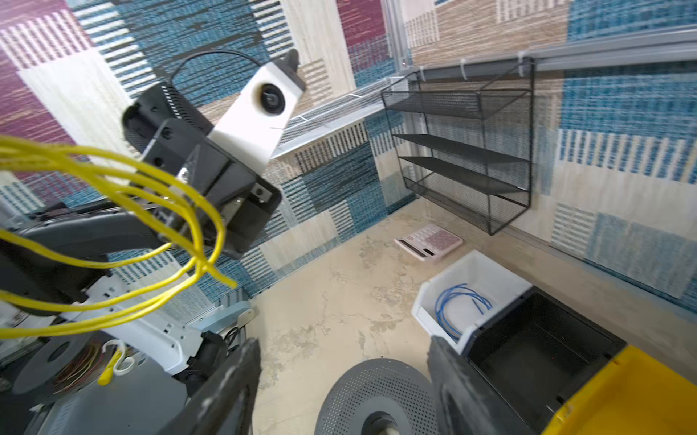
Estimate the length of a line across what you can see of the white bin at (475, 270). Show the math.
True size: about 18.5 cm
Edge pixels: (427, 332), (498, 264)
Size in pixels = sqrt((498 - 427)^2 + (332 - 264)^2) = 98 px
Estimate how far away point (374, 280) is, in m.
0.66
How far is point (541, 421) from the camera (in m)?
0.30
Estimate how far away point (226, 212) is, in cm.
19.8
